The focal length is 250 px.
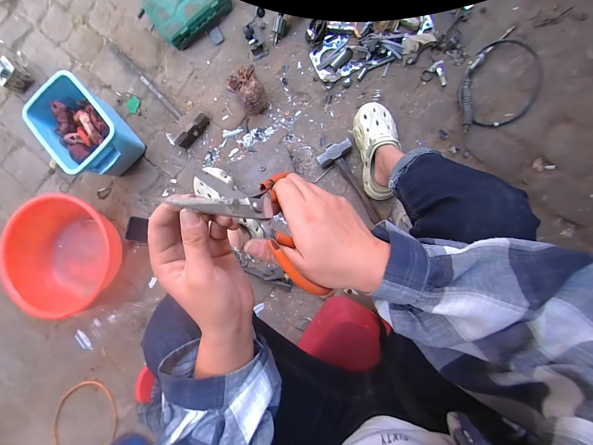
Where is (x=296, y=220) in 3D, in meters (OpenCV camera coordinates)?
(0.000, -0.002, 0.238)

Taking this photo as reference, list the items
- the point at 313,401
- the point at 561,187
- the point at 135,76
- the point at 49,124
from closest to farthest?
the point at 313,401, the point at 561,187, the point at 49,124, the point at 135,76

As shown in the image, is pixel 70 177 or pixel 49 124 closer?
pixel 49 124

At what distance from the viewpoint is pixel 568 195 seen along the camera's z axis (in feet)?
1.985

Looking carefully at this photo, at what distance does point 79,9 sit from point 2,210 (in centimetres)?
73.6

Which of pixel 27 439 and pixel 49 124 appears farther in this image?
pixel 27 439

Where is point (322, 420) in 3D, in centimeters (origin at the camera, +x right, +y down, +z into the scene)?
(3.9, 30.2, 38.8)

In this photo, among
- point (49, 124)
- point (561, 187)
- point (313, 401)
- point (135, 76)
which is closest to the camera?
point (313, 401)

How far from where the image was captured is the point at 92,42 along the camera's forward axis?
0.843m

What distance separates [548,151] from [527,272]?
1.885 feet

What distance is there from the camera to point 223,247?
0.869 ft

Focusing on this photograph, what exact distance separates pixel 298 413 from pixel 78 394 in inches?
36.87

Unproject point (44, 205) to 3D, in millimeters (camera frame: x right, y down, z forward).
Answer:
(-742, -50, 748)

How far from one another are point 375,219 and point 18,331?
50.12 inches

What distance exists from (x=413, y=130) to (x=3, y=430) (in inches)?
67.20

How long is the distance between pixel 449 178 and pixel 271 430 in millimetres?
363

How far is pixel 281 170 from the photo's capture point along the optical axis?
2.340 feet

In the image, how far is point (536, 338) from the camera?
8.62 inches

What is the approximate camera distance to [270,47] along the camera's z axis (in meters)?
0.752

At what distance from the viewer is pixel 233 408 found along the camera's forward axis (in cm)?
24.4

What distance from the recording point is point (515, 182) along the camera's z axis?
633 millimetres

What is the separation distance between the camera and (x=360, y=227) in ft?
0.834

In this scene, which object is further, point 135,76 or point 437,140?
point 135,76
